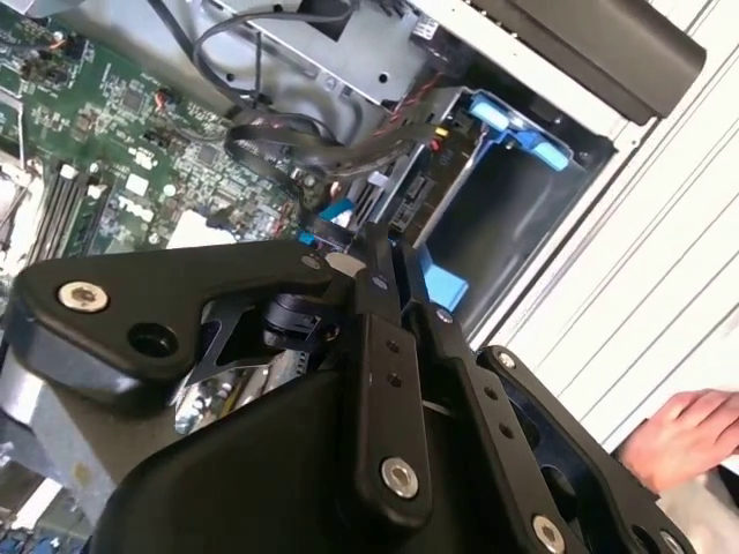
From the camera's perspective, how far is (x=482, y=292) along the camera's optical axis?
0.785 feet

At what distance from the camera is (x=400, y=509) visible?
61 millimetres

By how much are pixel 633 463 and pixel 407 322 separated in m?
0.61

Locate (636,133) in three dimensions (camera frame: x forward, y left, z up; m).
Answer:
(0.183, -0.108, 0.057)

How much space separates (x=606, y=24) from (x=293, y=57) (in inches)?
8.27

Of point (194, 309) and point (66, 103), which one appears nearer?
point (194, 309)

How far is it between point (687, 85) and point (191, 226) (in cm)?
30.4

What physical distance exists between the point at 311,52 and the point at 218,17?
0.12m

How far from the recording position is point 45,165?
1.060 feet

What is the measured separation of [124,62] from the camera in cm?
30.2

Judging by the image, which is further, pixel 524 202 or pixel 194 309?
pixel 524 202

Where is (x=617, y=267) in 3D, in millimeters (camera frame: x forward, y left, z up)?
(386, -212, 7)

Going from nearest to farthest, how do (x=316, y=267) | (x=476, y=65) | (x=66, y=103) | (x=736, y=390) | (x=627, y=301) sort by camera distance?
(x=316, y=267), (x=476, y=65), (x=66, y=103), (x=627, y=301), (x=736, y=390)

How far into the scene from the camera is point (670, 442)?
1.859 feet

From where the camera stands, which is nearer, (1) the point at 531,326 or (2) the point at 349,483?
(2) the point at 349,483

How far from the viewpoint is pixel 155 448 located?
0.215ft

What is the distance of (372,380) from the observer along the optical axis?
0.268 feet

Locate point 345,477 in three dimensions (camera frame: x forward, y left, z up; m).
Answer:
(0.065, 0.003, -0.029)

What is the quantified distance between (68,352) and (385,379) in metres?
0.05

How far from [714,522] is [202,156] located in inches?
35.16

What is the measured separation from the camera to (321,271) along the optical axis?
0.11 meters

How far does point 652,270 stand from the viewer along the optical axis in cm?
38.8

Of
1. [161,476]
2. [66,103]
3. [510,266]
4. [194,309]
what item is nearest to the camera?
[161,476]
